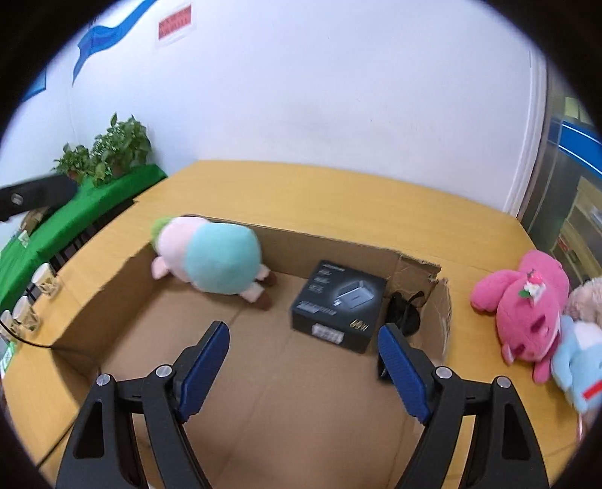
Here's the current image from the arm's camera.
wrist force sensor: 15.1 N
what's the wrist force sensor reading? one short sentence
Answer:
the wrist force sensor reads 15.1 N.
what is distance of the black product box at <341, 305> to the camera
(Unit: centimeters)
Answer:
26.2
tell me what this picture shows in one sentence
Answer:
a gripper with blue pads is over an open cardboard box holding a plush toy, a black product box and a dark item, with more plush toys on the wooden table and potted plants in the background.
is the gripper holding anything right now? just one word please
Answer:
no
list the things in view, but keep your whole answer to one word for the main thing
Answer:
box
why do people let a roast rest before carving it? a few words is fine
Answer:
so it keeps its juices
